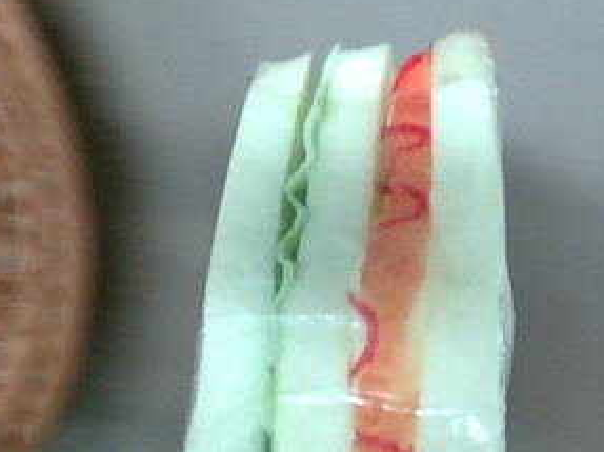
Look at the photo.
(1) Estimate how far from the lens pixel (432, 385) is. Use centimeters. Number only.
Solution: 11.6
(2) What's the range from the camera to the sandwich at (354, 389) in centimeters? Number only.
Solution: 11.8
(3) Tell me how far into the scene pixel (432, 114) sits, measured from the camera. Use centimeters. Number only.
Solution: 14.3
